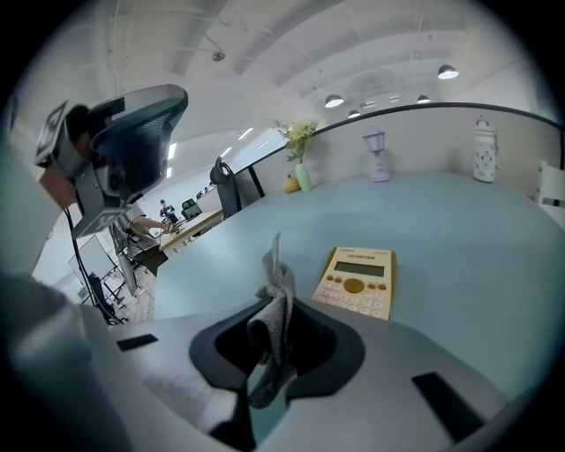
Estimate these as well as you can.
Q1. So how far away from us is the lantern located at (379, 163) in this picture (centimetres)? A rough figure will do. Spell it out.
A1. Thirty-seven centimetres

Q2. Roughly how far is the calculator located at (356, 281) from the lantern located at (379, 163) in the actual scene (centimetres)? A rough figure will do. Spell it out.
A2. Forty-five centimetres

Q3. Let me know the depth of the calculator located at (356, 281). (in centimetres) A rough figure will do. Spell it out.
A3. Twelve centimetres

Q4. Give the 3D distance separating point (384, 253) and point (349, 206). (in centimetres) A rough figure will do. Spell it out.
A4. Twenty-one centimetres

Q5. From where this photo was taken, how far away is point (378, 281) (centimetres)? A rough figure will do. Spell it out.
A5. Eleven centimetres

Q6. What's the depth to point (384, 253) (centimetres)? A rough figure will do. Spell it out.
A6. Thirteen centimetres

